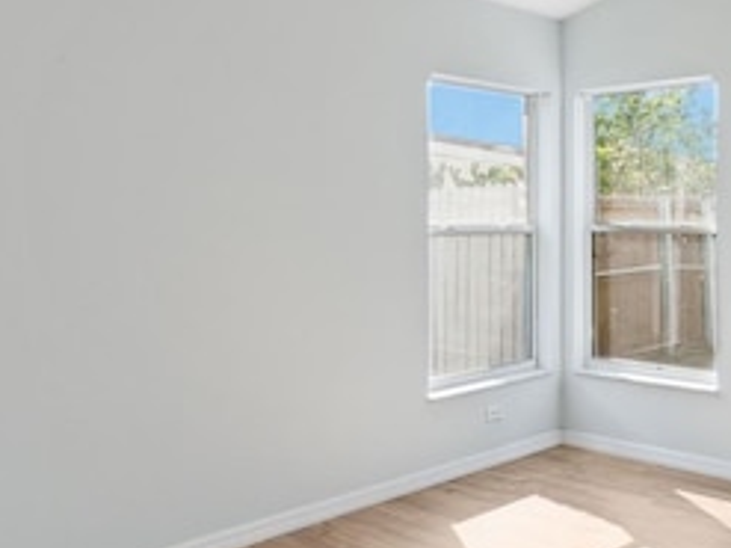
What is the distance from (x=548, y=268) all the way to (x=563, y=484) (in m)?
1.25

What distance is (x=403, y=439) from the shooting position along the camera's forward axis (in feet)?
13.9

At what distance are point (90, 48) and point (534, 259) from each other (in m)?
2.56

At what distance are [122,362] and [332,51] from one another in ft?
5.02

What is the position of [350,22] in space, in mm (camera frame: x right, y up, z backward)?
(-42, 1106, -3932)

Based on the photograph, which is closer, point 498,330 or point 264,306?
point 264,306

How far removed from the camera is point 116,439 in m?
3.40

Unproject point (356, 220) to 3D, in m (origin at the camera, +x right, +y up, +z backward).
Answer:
(-0.01, 0.24, -4.02)

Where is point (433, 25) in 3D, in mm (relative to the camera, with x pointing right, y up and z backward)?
(343, 1201, -4233)

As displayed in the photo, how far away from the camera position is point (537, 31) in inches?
184

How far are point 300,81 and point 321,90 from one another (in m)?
0.11

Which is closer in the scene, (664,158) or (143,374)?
(143,374)

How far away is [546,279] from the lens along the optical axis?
4854mm

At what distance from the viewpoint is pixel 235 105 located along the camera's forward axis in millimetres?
3616

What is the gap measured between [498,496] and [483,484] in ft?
0.66

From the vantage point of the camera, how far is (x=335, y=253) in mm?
3961

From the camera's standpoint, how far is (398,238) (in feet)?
13.7

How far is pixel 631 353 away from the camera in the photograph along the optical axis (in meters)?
4.67

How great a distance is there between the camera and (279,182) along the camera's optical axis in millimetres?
3761

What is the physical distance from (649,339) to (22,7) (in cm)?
321

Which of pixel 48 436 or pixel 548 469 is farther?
pixel 548 469
